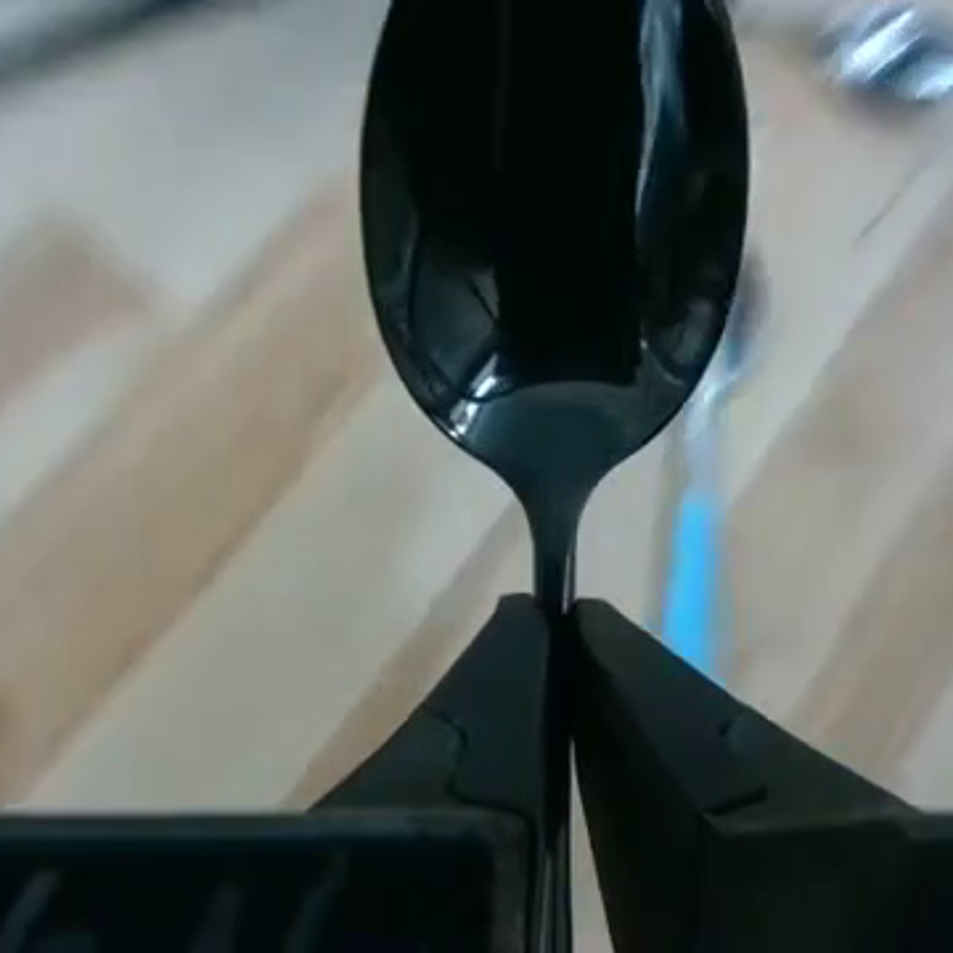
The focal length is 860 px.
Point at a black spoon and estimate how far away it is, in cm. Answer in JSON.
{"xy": [557, 109], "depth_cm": 9.4}
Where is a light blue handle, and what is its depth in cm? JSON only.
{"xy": [692, 586], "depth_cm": 22.3}
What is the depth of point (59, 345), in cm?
19.7
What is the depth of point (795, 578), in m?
0.230
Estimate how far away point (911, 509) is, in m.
0.241
